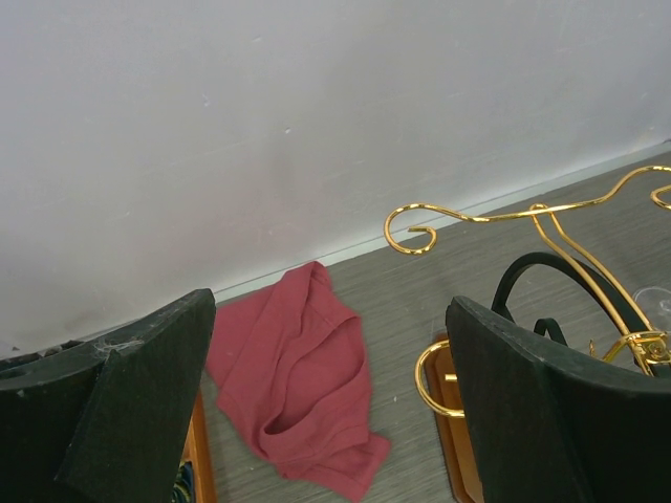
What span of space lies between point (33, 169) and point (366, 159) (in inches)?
13.50

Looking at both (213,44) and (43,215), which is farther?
(43,215)

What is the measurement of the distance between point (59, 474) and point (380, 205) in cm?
53.8

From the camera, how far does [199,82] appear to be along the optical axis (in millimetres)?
361

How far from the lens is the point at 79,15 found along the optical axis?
29.3 cm

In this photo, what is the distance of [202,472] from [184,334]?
1.300 ft

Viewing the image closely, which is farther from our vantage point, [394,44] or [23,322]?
[23,322]

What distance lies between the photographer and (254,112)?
402 mm

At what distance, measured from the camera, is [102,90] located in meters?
0.338

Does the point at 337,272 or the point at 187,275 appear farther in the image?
the point at 337,272

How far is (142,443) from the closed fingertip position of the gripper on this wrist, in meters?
0.075

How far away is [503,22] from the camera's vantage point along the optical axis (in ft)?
1.354

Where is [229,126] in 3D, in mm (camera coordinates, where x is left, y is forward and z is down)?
(105, 405, -126)

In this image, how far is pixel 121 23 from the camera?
1.002 ft

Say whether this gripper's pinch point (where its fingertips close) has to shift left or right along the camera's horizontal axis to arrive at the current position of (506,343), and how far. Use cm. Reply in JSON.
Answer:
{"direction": "right", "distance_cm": 4.3}

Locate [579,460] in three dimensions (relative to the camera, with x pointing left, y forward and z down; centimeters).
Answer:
(-4.2, 7.0, 3.6)

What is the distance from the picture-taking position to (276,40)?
13.95 inches

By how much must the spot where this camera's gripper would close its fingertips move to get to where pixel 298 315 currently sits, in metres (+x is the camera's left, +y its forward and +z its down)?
(0.047, 0.390, 0.065)

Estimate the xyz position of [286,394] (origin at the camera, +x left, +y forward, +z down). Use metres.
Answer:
(0.059, 0.491, 0.169)

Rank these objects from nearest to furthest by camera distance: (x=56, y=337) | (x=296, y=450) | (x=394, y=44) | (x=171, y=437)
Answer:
(x=171, y=437) → (x=394, y=44) → (x=296, y=450) → (x=56, y=337)

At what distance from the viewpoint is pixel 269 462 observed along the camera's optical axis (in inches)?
18.56

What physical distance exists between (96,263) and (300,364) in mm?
273

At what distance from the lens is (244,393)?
19.33 inches

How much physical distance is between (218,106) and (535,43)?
0.347 meters

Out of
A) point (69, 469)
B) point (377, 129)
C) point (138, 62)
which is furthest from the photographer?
point (377, 129)

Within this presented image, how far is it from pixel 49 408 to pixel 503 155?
0.620m

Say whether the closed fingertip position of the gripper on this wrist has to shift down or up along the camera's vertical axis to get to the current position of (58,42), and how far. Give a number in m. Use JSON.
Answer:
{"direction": "up", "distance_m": 0.174}
